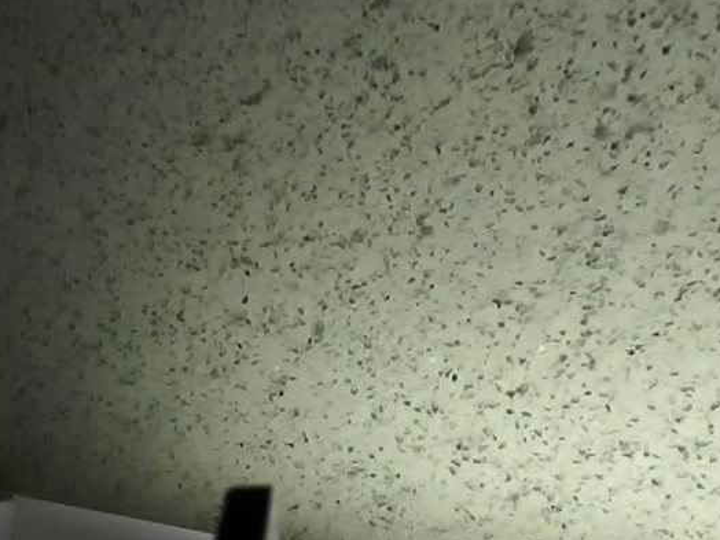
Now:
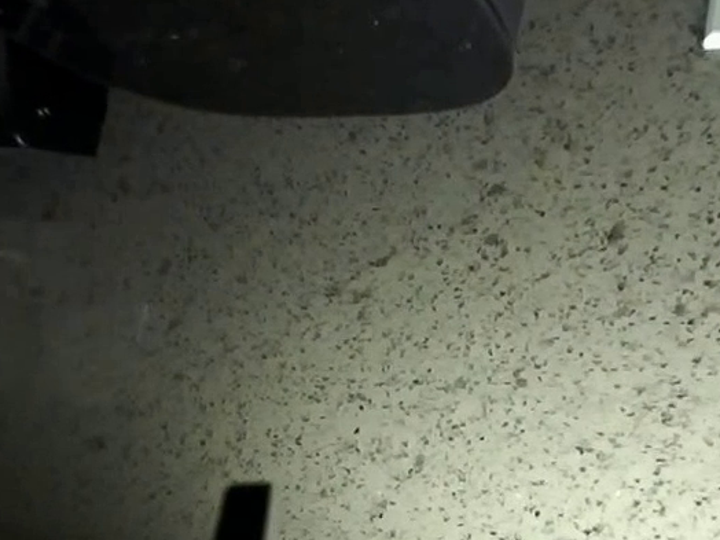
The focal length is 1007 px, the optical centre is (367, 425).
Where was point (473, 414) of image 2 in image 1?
[374, 271]
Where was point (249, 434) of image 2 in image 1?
[123, 313]
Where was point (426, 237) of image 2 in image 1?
[304, 65]
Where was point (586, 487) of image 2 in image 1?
[506, 344]
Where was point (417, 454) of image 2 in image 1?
[315, 321]
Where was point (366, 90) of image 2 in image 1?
out of view
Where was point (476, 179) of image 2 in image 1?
out of view
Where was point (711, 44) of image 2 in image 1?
out of view
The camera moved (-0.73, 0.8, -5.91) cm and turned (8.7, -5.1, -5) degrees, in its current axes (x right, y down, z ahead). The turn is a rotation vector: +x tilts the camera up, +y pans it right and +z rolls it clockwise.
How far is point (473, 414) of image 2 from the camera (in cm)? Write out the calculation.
Match in image 1: (374, 271)
Lens distortion: small
With the camera's turn undone = (374, 271) rotated by (-8.7, 5.1, 5) degrees = (470, 430)
Parallax in y = 430 - 414 = 16 px
Pixels from centre = 430 - 425 = 5 px
Depth = (focal length × move down - pixels from centre × move ahead) / parallax = (1007 × 0.8 - 5 × (-5.91)) / 16 = (805.6 - (-29.55)) / 16 = 835.15 / 16 = 52.2 cm
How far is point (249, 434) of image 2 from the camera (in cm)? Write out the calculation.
Match in image 1: (123, 313)
Lens distortion: small
With the camera's turn undone = (123, 313) rotated by (-8.7, 5.1, 5) degrees = (221, 450)
Parallax in x = 221 - 249 = -28 px
Pixels from centre = 221 - 367 = -146 px
Depth = (focal length × move right - pixels from centre × move ahead) / parallax = (1007 × (-0.73) - (-146) × (-5.91)) / (-28) = (-735.11 - 862.86) / (-28) = -1597.97 / (-28) = 57.1 cm
